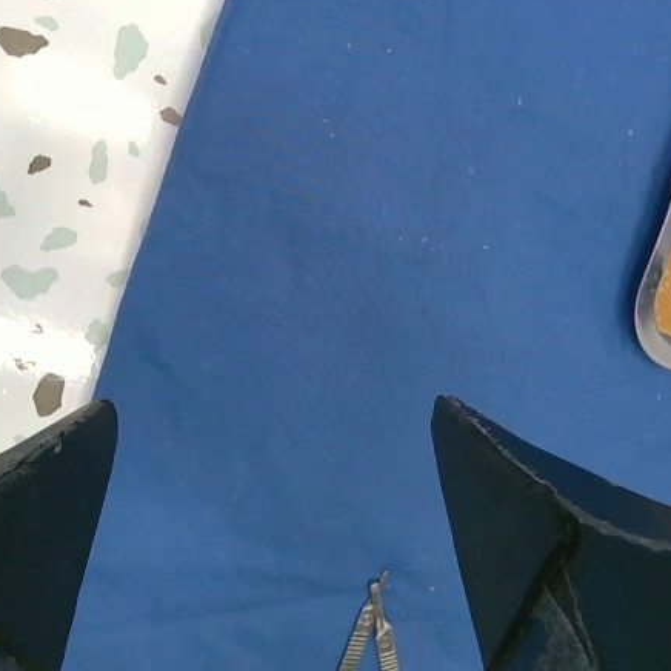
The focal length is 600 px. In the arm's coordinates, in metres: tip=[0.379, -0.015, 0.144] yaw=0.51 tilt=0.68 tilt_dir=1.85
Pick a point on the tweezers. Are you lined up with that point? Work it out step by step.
Tweezers: at (371, 624)
Where the gripper would land, going straight down: (234, 311)
Gap right in the image ≈ 0.070 m
Gap up in the image ≈ -0.171 m
Image right, in the arm's axes = (cos(yaw), sin(yaw)) = (cos(0.51), sin(0.51)) = (0.873, 0.488)
Image up, in the arm's axes = (-sin(yaw), cos(yaw)) = (-0.488, 0.873)
Move = gap right × image right + gap up × image up = 0.070 × (0.873, 0.488) + (-0.171) × (-0.488, 0.873) = (0.145, -0.115) m
Goal = tip + move = (0.379, -0.015) + (0.145, -0.115) = (0.524, -0.130) m
Distance to move = √(0.145² + (-0.115)²) = 0.185 m
Lined up (within 0.02 m)? 0.185 ≥ 0.02, so no
